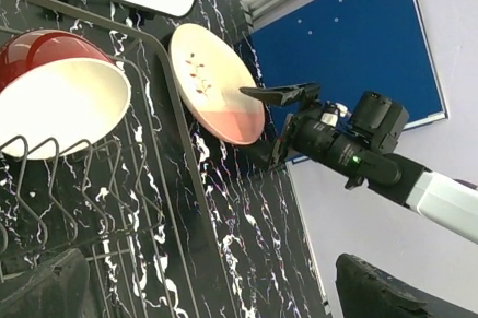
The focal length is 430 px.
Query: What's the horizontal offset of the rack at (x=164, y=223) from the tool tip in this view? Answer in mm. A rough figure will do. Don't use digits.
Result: left sixty-six millimetres
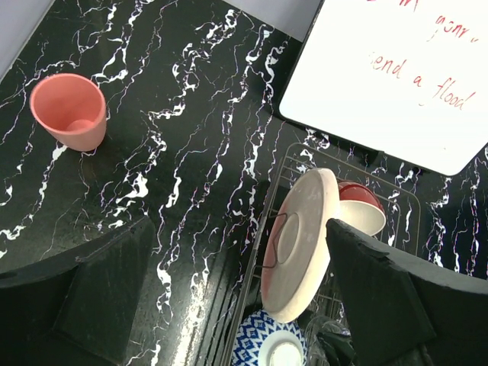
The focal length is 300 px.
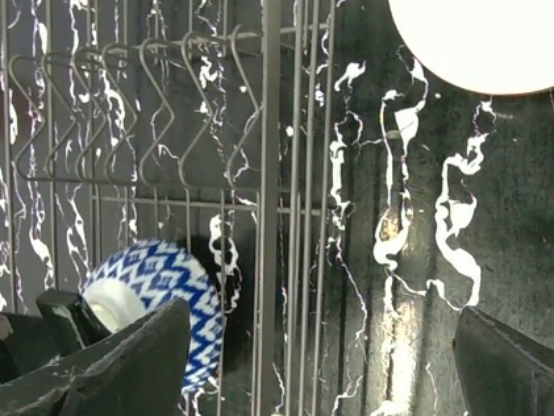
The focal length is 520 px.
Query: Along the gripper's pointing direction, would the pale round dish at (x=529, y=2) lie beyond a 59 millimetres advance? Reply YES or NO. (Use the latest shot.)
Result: YES
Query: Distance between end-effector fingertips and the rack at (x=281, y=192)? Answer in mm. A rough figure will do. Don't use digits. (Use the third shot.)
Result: two hundred nine millimetres
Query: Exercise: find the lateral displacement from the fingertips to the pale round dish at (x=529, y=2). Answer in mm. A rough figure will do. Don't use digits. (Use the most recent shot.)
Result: right eighty-six millimetres
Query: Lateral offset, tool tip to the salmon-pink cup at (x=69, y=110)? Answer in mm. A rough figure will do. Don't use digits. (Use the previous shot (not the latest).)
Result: left two hundred forty-five millimetres
